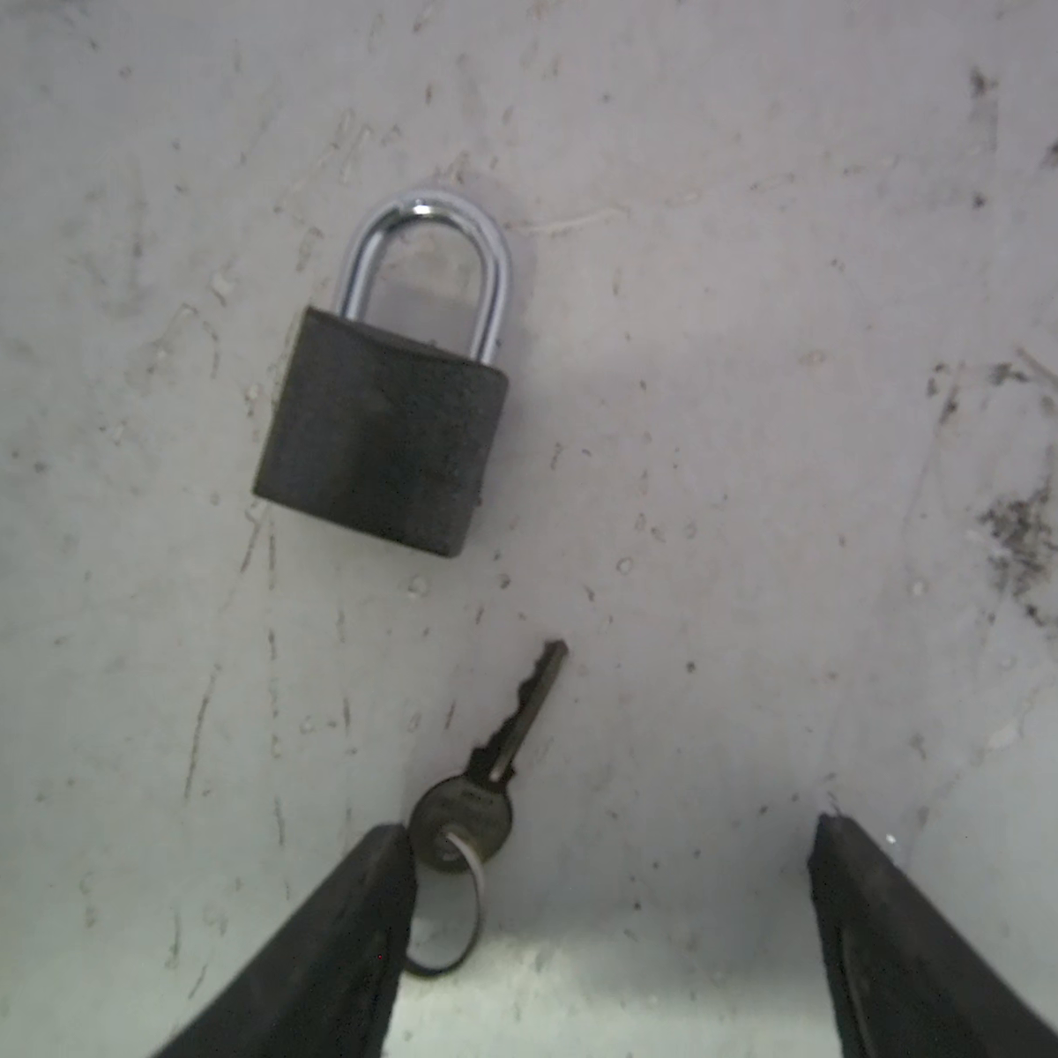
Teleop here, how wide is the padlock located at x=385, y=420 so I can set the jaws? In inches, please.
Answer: 1.3 inches
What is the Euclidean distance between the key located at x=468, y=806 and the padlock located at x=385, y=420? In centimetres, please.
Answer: 6.0 centimetres
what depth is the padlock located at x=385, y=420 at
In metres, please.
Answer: 0.089 metres
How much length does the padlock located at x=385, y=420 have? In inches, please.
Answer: 2.1 inches
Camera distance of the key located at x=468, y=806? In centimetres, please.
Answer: 9.9 centimetres
